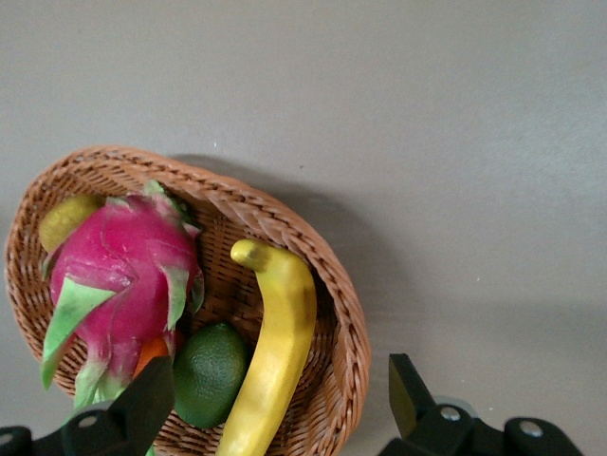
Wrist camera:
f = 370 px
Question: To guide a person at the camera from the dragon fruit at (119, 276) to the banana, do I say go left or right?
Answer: right

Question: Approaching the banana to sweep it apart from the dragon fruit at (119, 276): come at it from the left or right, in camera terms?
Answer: left

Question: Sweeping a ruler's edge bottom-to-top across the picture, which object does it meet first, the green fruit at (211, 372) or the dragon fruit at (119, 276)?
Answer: the green fruit

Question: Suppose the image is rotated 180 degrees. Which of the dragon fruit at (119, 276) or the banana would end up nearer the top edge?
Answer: the banana

